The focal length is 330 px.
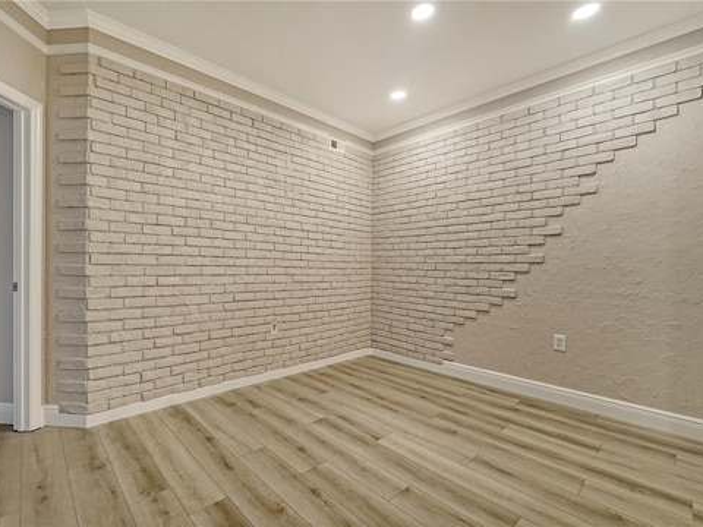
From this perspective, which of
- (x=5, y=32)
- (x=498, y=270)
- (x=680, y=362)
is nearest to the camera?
(x=5, y=32)

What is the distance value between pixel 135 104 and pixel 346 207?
2361 millimetres

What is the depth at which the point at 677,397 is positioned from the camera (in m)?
2.55

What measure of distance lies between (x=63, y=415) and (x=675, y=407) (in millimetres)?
4188

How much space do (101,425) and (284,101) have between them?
3.20 metres

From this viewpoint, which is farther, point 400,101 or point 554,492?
point 400,101

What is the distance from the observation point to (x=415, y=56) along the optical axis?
8.96ft

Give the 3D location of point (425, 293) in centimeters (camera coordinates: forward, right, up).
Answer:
(378, 78, -33)

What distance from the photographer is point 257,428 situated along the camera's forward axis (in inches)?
86.9

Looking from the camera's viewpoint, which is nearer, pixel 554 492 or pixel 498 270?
pixel 554 492

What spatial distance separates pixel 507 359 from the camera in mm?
3240

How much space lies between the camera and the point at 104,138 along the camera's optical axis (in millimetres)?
2117

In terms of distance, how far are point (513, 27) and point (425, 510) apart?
3.04 m

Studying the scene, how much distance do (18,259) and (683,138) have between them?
4.57m

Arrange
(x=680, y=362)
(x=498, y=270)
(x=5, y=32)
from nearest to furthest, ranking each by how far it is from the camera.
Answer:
(x=5, y=32), (x=680, y=362), (x=498, y=270)

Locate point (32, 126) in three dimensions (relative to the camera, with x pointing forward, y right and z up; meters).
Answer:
(1.92, -2.12, 0.91)

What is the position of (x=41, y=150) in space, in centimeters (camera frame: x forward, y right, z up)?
(198, -211, 77)

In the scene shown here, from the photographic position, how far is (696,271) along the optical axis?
250 centimetres

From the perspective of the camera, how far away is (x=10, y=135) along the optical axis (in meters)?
2.01

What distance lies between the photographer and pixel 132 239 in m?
2.26

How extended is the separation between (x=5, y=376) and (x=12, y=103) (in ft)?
6.02

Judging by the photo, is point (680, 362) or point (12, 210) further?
point (680, 362)

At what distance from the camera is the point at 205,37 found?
2348mm
